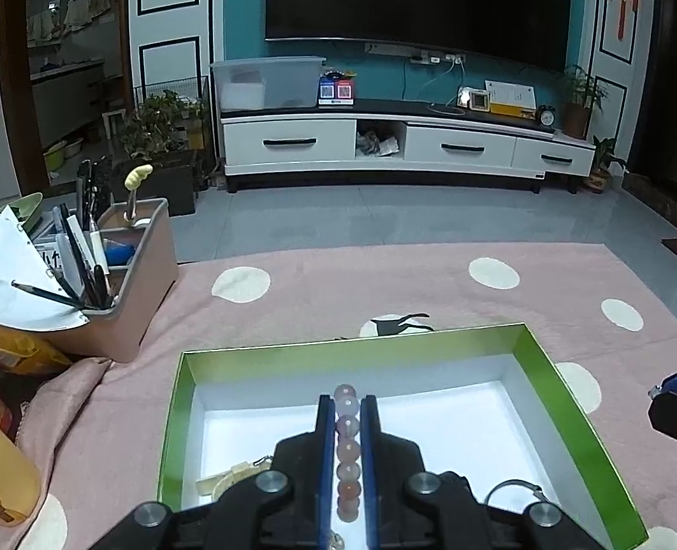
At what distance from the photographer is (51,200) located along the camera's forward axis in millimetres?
1896

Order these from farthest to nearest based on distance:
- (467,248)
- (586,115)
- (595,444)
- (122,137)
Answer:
(586,115), (122,137), (467,248), (595,444)

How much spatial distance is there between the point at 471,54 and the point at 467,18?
0.205 metres

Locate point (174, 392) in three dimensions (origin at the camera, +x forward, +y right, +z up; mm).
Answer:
(232, -108, -75)

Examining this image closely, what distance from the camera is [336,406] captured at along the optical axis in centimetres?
12.5

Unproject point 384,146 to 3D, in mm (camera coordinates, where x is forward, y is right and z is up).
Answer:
(1836, 222, 631)

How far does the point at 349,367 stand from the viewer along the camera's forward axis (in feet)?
0.958

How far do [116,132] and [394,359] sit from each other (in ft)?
12.153

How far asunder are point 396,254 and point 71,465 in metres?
0.445

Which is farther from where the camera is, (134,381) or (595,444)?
(134,381)

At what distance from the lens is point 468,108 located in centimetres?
190.7

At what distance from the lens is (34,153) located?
1.895 metres

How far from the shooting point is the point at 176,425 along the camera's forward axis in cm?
22.5

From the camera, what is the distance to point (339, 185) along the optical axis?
187.5cm

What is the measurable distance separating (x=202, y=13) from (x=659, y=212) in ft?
9.878

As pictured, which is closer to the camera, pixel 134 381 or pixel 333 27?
pixel 134 381

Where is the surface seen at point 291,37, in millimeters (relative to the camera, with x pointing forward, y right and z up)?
(1635, -227, 1154)

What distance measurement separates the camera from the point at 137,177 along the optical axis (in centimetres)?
30.4

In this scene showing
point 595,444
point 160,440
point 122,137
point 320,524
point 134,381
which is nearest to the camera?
point 320,524

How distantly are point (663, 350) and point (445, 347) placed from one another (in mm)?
340

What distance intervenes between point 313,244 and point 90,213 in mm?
1064

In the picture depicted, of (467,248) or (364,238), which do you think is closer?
(467,248)

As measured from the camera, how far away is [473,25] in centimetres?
165.6
